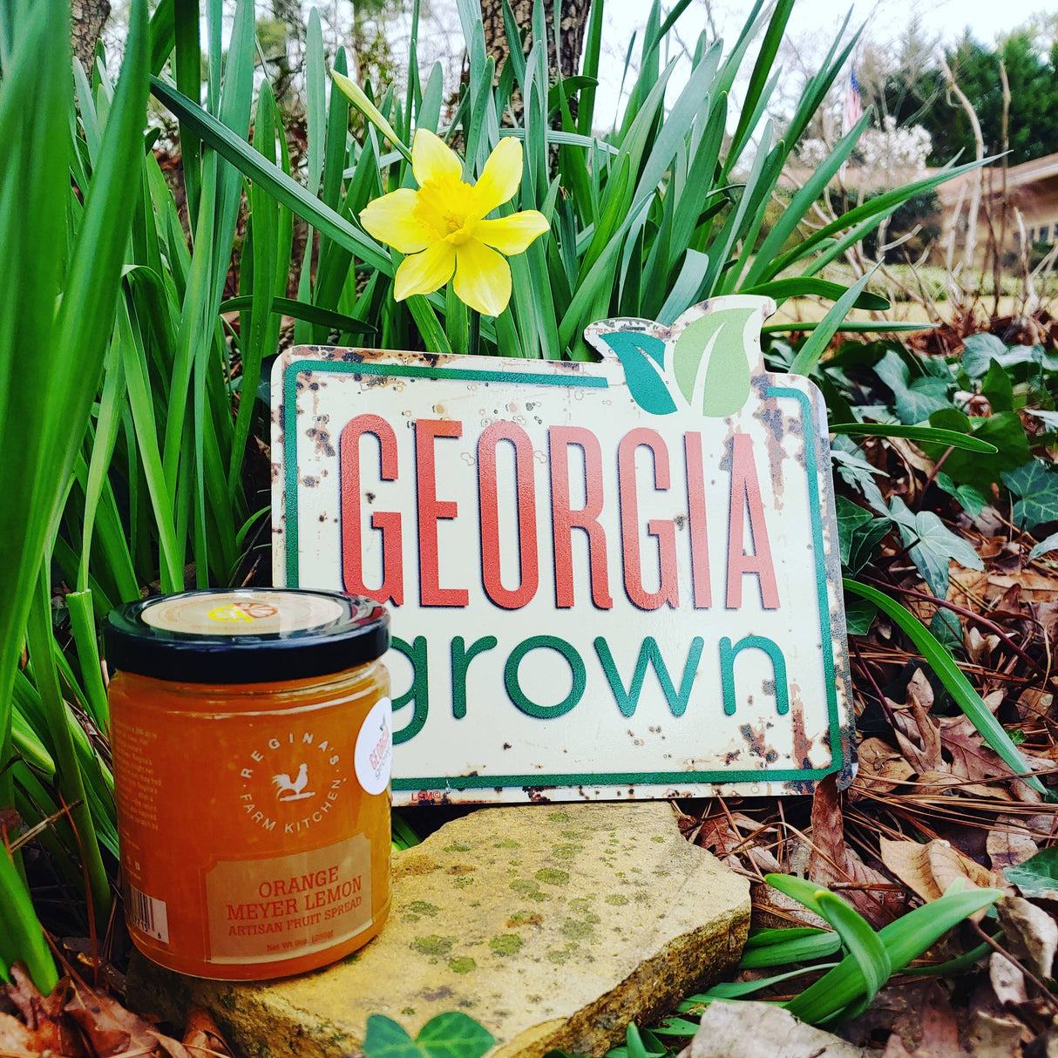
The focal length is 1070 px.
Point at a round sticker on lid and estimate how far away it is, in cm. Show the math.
Location: (242, 613)
Edges: (141, 614), (342, 611)
Size in the image = sqrt((342 - 141)^2 + (614 - 611)^2) = 201 px
Real size ≈ 5.5 cm
Depth = focal length * real size / size in the image = 1070 * 5.5 / 201 = 29.3 cm
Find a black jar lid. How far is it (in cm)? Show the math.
Location: (246, 635)
Edges: (104, 639), (387, 631)
Size in the image = sqrt((387 - 104)^2 + (639 - 631)^2) = 283 px
Real size ≈ 7.3 cm
Depth = focal length * real size / size in the image = 1070 * 7.3 / 283 = 27.6 cm
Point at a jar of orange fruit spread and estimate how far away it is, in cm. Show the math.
Location: (251, 776)
Edges: (245, 589), (257, 977)
Size in the image = sqrt((257 - 245)^2 + (977 - 589)^2) = 388 px
Real size ≈ 9.8 cm
Depth = focal length * real size / size in the image = 1070 * 9.8 / 388 = 27.0 cm
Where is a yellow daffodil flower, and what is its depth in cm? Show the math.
Location: (455, 224)
Edges: (425, 129), (478, 311)
Size in the image = sqrt((478 - 425)^2 + (311 - 129)^2) = 190 px
Real size ≈ 6.2 cm
Depth = focal length * real size / size in the image = 1070 * 6.2 / 190 = 34.9 cm
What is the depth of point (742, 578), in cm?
40.3
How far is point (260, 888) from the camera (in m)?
0.269
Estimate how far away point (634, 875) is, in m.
0.331
